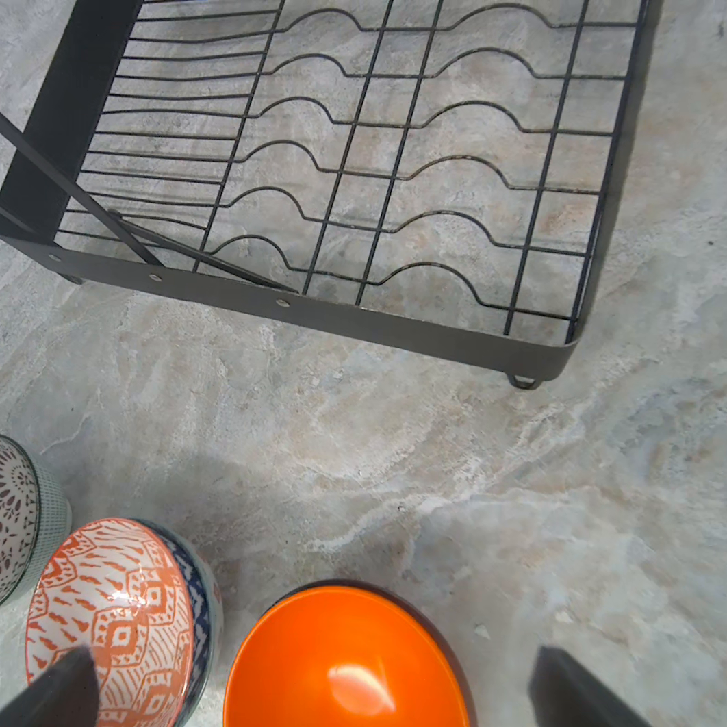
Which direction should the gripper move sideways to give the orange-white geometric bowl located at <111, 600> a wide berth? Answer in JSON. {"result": "right"}
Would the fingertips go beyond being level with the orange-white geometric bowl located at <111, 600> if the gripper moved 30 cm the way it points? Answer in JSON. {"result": true}
